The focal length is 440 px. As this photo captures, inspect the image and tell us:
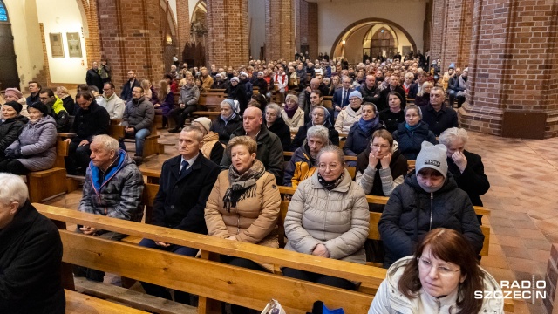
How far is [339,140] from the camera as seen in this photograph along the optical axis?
21.3 feet

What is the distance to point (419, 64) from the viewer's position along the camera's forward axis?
2775 centimetres

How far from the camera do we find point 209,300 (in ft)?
9.97

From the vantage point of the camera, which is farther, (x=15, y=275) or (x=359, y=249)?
(x=359, y=249)

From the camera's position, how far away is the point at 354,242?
10.8 ft

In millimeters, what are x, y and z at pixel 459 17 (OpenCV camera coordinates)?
(6618, -5144, 16266)

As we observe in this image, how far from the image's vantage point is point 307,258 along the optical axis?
2.72 m

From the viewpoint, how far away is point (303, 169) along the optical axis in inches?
180

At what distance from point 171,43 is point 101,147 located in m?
22.1

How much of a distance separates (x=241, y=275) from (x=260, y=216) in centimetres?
84

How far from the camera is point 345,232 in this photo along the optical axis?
338cm

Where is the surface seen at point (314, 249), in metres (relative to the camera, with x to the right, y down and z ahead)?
(0.26, 0.69, 3.29)

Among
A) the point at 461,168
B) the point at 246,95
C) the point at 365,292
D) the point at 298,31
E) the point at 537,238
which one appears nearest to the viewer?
the point at 365,292

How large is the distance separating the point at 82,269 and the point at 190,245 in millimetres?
1583

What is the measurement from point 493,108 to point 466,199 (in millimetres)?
7721

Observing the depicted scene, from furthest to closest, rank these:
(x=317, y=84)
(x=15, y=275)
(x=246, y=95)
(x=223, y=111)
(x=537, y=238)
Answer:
1. (x=246, y=95)
2. (x=317, y=84)
3. (x=223, y=111)
4. (x=537, y=238)
5. (x=15, y=275)

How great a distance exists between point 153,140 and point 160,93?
9.47 feet

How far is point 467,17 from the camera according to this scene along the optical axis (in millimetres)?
16062

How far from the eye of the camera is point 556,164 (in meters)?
7.49

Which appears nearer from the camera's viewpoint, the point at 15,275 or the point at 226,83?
the point at 15,275

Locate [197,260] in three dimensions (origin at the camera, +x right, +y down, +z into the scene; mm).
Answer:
(-542, 687, 2941)

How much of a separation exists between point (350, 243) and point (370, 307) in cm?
96

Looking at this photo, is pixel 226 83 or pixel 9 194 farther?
pixel 226 83
